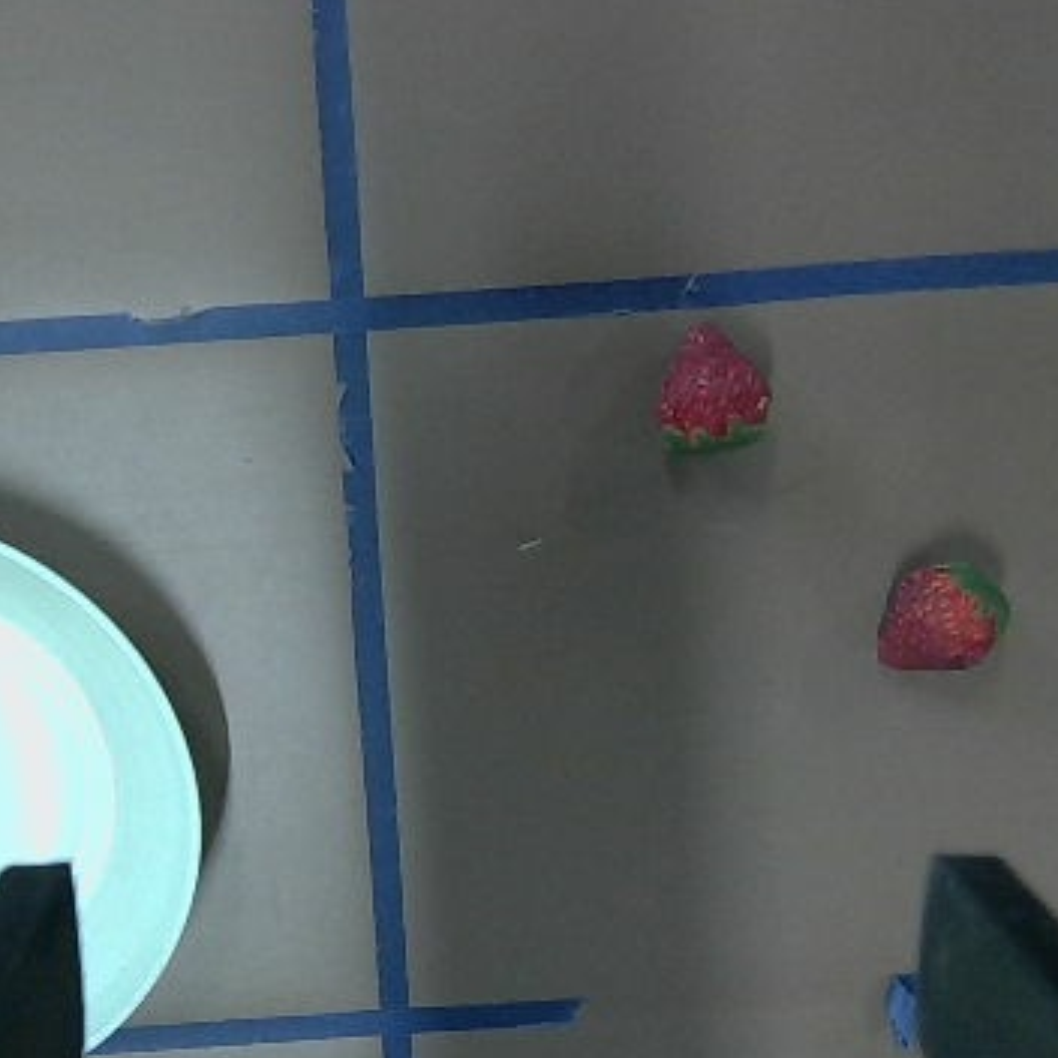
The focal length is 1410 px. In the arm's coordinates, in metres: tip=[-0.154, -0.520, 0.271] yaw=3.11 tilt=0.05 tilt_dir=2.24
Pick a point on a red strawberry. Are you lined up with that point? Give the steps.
Red strawberry: pixel (945, 620)
Going straight down, the gripper lands at: (427, 471)
Gap right in the image ≈ 0.148 m
Gap up in the image ≈ -0.043 m
Image right, in the arm's axes = (cos(yaw), sin(yaw)) = (cos(3.11), sin(3.11)) = (-1.000, 0.032)
Image up, in the arm's axes = (-sin(yaw), cos(yaw)) = (-0.032, -1.000)
Move = gap right · image right + gap up · image up = 0.148 · (-1.000, 0.032) + (-0.043) · (-0.032, -1.000) = (-0.147, 0.048) m
Target = tip + move = (-0.154, -0.520) + (-0.147, 0.048) = (-0.301, -0.472) m
Distance to move = √((-0.147)² + 0.048²) = 0.155 m
Lined up (within 0.02 m)? 0.155 ≥ 0.02, so no
